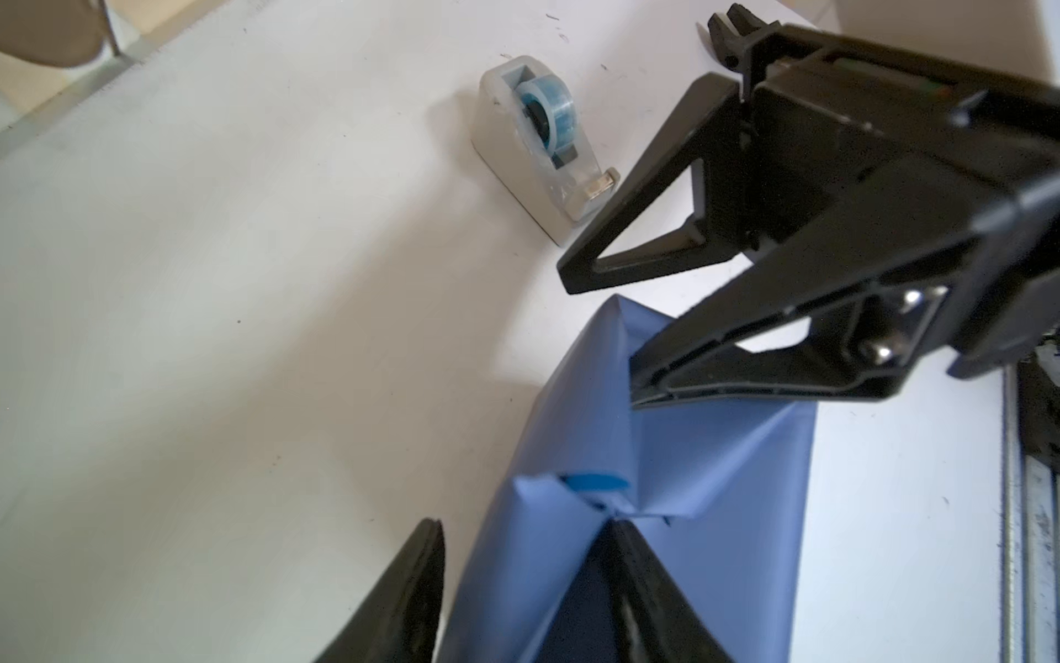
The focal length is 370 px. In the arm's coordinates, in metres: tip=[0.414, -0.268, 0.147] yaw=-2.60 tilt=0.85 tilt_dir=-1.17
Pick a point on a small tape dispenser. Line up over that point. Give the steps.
Small tape dispenser: at (528, 136)
Going straight down, the gripper lands at: (488, 511)
Error right in the picture ≈ 0.014 m
Error up in the picture ≈ 0.213 m
Picture right, in the arm's axes = (cos(yaw), sin(yaw)) = (cos(-2.60), sin(-2.60)) = (-0.857, -0.516)
Picture up, in the arm's axes = (-sin(yaw), cos(yaw)) = (0.516, -0.857)
Move = error right × picture right + error up × picture up = 0.014 × (-0.857, -0.516) + 0.213 × (0.516, -0.857) = (0.098, -0.190) m
New position = tip + move = (0.414, -0.268) + (0.098, -0.190) = (0.512, -0.458) m
Distance to move = √(0.098² + (-0.190)²) = 0.214 m
Lined up before the move (within 0.02 m)? 0.214 ≥ 0.02, so no
